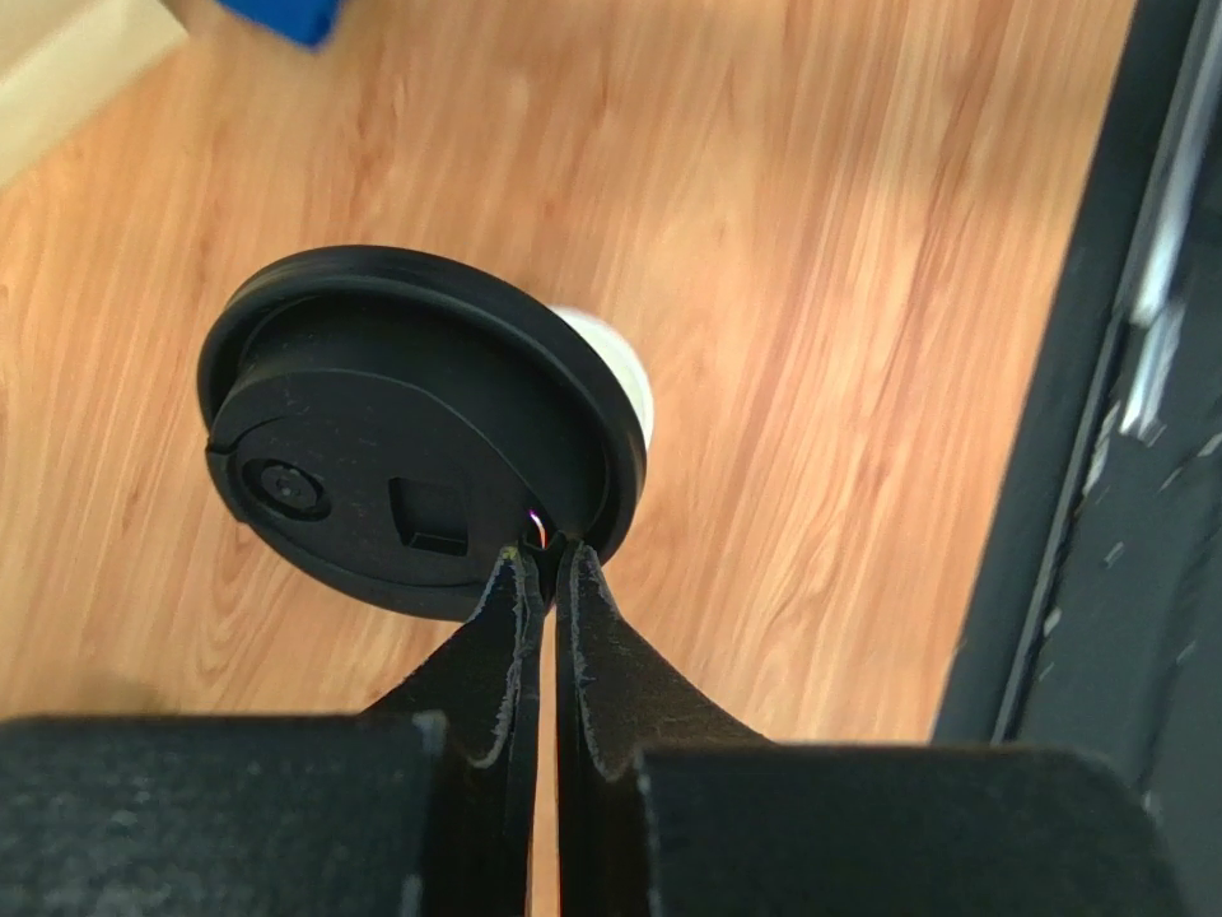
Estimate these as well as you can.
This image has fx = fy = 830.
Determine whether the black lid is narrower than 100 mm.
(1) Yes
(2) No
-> 1
